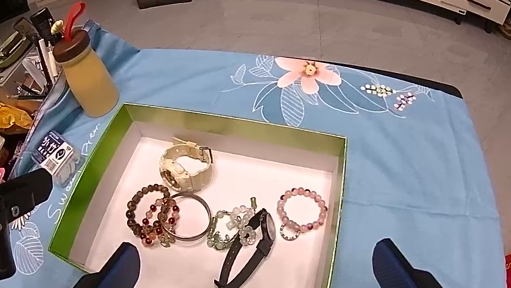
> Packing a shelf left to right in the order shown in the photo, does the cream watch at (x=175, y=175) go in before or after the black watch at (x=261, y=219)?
Before.
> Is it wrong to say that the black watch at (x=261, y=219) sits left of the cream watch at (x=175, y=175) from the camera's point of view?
Yes.
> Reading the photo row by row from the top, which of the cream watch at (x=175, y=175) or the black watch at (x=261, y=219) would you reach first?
The cream watch.
